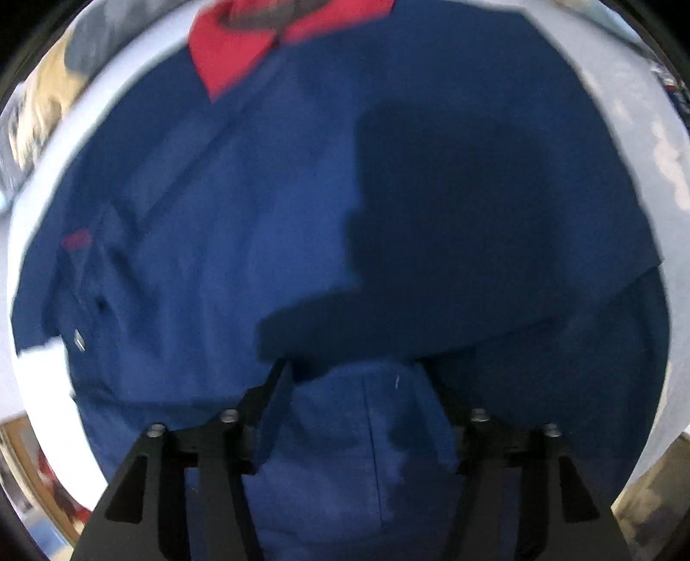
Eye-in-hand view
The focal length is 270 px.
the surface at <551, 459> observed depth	1.9in
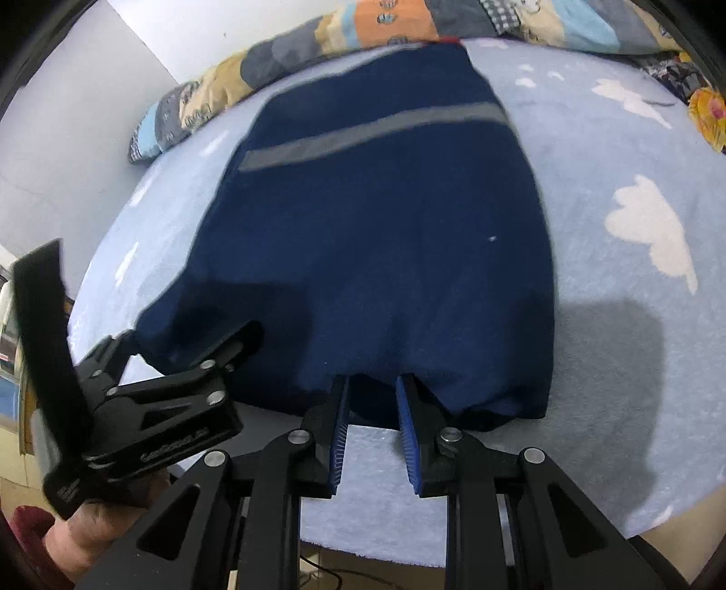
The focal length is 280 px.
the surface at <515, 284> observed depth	4.1in
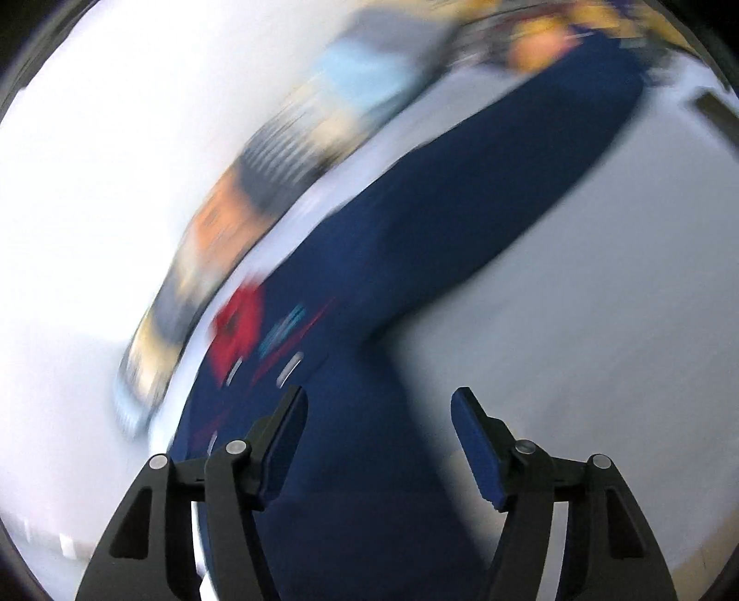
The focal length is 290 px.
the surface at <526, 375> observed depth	8.3in
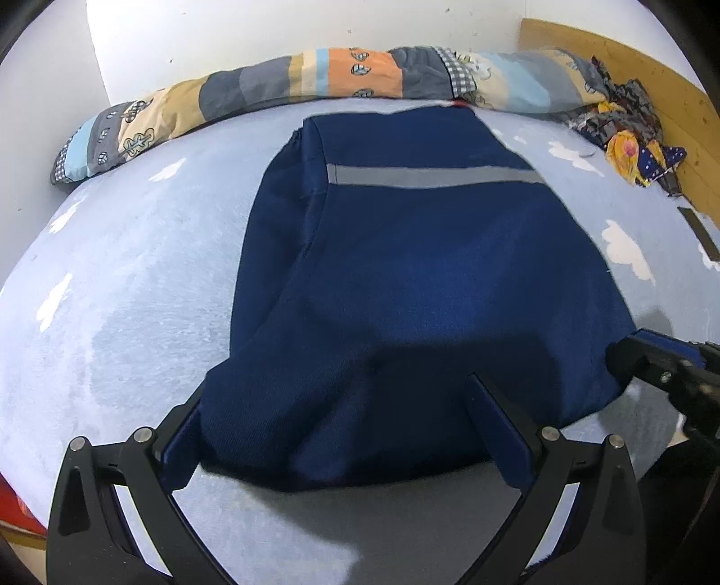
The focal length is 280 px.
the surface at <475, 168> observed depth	7.6in
